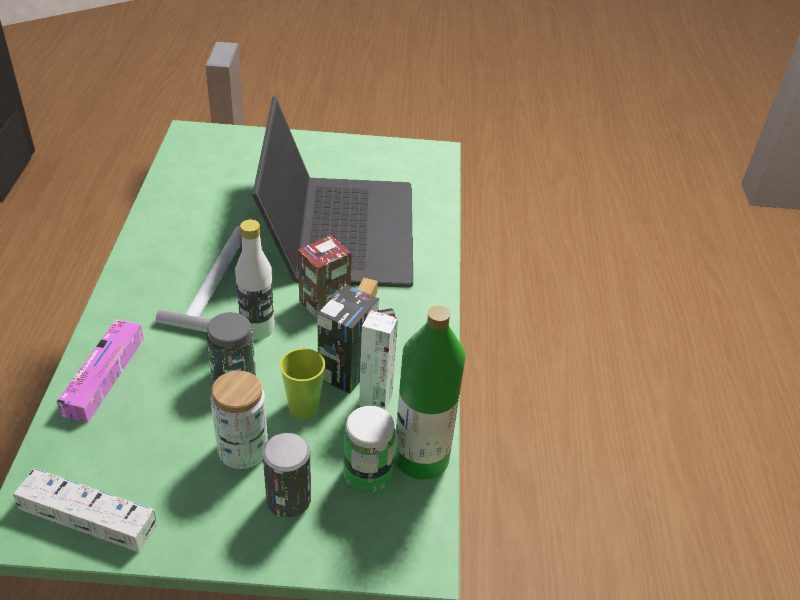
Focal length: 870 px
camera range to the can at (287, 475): 120 centimeters.
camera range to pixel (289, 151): 176 centimeters.
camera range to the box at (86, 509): 122 centimeters.
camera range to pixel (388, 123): 360 centimeters.
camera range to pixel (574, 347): 270 centimeters.
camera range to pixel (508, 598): 207 centimeters.
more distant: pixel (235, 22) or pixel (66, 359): Pixel (235, 22).
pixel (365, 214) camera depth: 180 centimeters.
